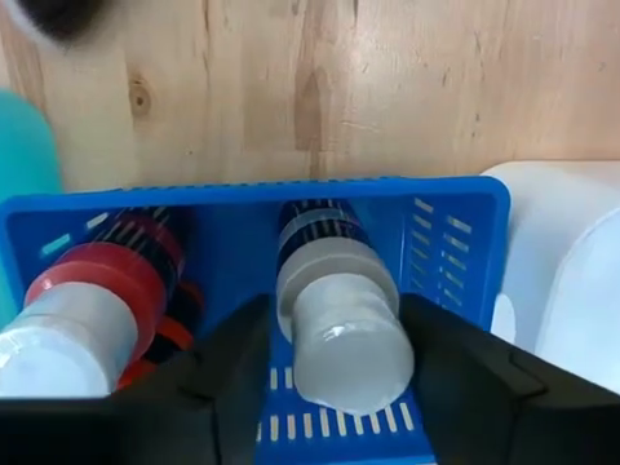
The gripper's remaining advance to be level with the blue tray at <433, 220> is 59 millimetres.
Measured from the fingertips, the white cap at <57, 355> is 65 millimetres away.
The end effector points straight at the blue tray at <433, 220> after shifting 41 millimetres right and 6 millimetres up.
